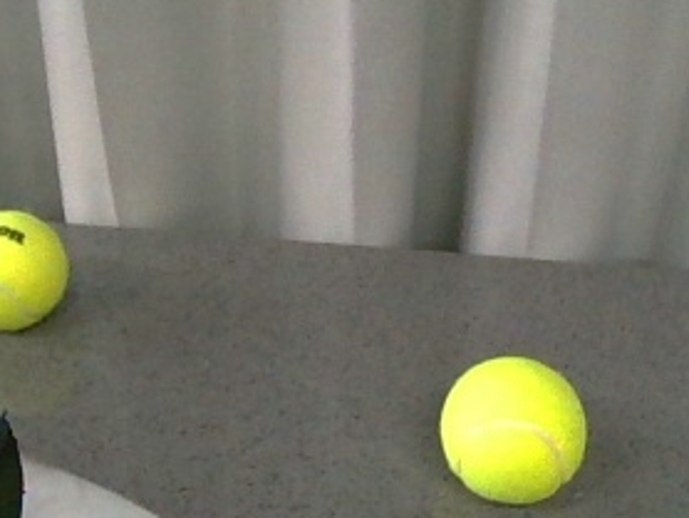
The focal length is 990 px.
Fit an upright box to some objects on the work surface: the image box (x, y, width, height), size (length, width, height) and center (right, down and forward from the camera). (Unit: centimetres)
yellow tennis ball: [441, 357, 146, 149]; [6.3, 4.0, 6.4]; [7.7, 8.8, 45.6] cm

